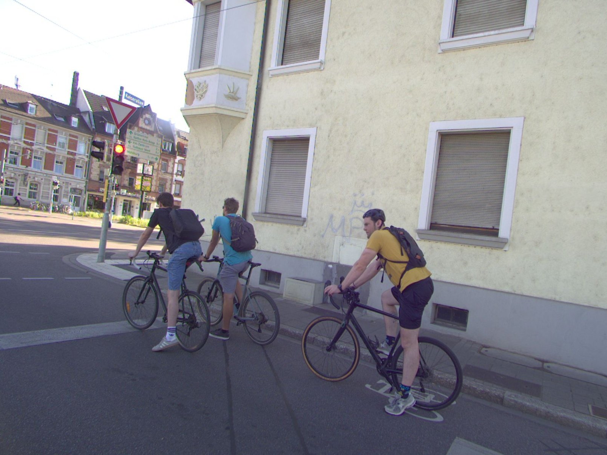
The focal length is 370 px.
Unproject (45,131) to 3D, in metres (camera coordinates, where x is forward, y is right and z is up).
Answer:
(52.32, -33.98, 12.27)

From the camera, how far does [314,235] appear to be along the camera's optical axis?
8.03 meters

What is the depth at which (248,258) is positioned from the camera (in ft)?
16.9

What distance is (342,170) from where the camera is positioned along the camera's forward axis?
7754 millimetres

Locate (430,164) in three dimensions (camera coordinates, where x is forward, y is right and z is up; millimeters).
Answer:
(6669, 2295, 1091)

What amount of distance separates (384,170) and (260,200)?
317 cm

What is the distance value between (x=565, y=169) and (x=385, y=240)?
3831 mm

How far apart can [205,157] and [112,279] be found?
3716mm

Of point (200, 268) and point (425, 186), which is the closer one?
point (200, 268)

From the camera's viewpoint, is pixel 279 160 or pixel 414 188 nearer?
pixel 414 188

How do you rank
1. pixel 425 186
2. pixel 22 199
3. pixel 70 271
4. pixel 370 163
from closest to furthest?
pixel 425 186 → pixel 370 163 → pixel 70 271 → pixel 22 199

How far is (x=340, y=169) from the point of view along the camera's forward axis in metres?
7.73

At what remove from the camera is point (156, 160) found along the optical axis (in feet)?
37.6

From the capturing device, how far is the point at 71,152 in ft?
180

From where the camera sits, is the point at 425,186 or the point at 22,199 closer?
the point at 425,186

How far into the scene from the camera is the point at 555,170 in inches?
219

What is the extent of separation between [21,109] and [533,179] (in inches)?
2427

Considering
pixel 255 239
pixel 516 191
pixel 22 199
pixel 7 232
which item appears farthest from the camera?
pixel 22 199

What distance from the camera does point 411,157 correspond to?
689cm

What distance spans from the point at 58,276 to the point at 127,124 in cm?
601

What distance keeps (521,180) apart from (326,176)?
3.69m

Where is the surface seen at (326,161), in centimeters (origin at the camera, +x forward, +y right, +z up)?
(797, 49, 134)

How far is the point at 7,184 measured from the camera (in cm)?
4514
